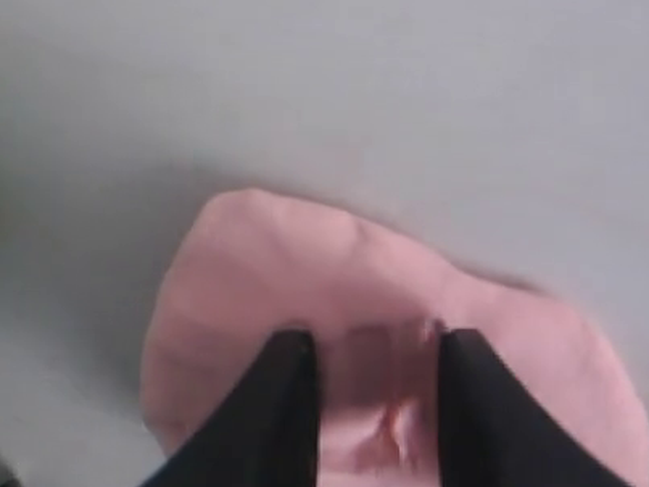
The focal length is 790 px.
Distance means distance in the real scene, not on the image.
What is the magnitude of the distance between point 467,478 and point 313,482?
2.8 cm

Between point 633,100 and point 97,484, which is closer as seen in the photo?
point 633,100

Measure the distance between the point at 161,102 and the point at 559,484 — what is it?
0.305ft

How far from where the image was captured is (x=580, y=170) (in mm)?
130

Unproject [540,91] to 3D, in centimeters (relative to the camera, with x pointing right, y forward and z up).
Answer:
(3.6, 12.9, 2.5)

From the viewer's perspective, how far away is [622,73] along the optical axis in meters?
0.13

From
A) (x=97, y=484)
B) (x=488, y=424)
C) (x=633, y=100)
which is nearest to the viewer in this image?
(x=488, y=424)

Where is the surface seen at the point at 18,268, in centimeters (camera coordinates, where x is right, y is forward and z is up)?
(-5.5, 14.9, -0.4)

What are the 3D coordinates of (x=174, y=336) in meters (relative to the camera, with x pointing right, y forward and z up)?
(-0.024, 0.134, -0.015)

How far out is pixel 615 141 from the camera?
0.13 metres

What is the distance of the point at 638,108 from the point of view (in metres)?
0.13

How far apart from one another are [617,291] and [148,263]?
0.08 metres

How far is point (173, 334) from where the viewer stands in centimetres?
13.4

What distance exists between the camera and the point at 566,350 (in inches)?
5.07

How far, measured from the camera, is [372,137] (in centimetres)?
13.4

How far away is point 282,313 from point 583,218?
0.173 feet

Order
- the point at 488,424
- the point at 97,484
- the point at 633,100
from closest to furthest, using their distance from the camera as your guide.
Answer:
the point at 488,424 < the point at 633,100 < the point at 97,484

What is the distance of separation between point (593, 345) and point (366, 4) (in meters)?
0.07

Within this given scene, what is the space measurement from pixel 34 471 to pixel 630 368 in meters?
0.11

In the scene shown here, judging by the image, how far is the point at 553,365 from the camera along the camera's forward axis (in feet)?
0.42

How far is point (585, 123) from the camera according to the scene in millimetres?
128

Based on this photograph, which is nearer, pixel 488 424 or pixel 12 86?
pixel 488 424
